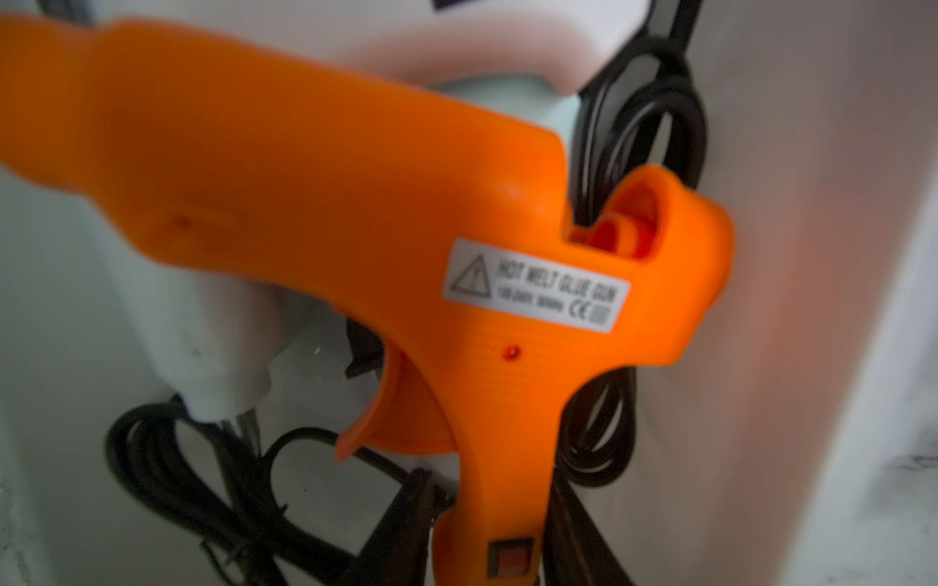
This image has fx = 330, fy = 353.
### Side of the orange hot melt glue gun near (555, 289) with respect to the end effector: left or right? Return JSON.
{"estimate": "right"}

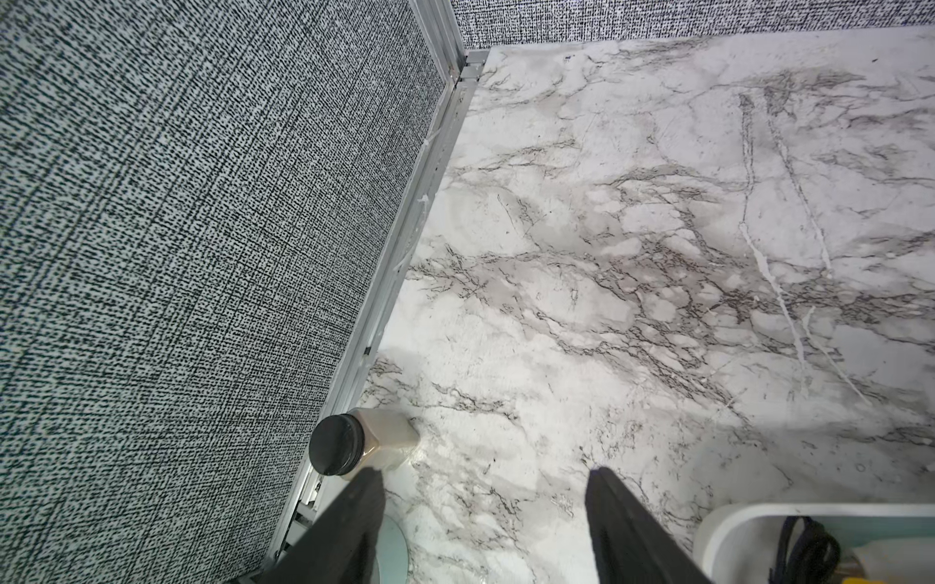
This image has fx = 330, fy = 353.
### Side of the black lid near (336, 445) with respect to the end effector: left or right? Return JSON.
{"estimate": "left"}

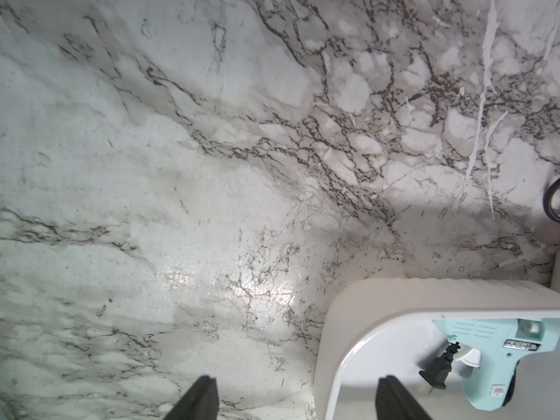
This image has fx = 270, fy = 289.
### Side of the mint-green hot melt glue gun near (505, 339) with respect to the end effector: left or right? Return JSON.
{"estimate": "right"}

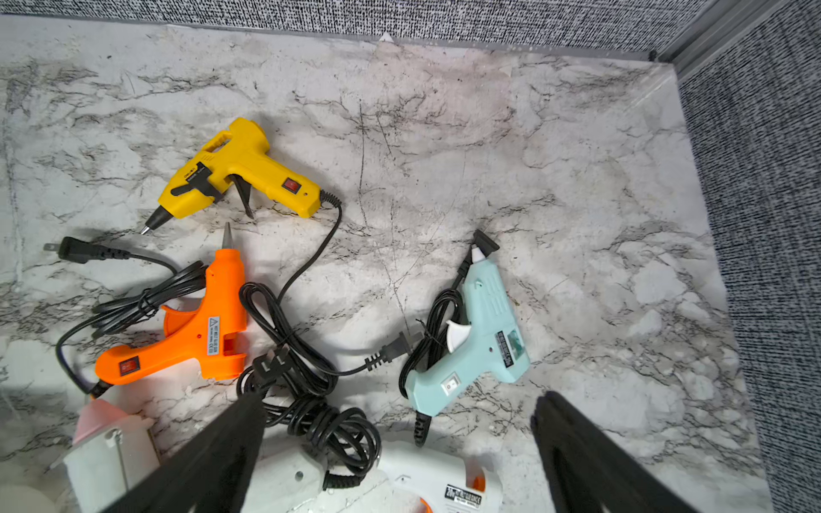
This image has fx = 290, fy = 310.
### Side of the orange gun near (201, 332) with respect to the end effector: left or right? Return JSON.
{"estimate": "left"}

